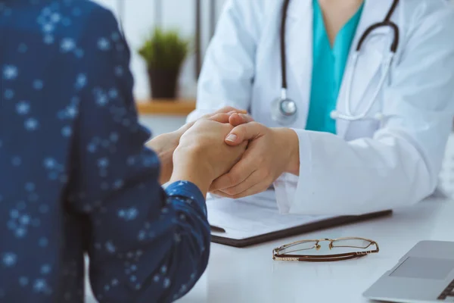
Q1. Range to the clipboard at <265, 221>? Answer in centimeters. Roughly is fine. Write numbers in words.
A1. One hundred thirty-seven centimetres

Q2. Range to the stethoscope chest piece at <284, 110>? Answer in centimeters. Roughly is fine. Write numbers in words.
A2. One hundred sixty-four centimetres

Q3. Range to the eyeglass frame at <324, 256>? Answer in centimeters. Roughly is fine. Write numbers in words.
A3. One hundred twenty centimetres

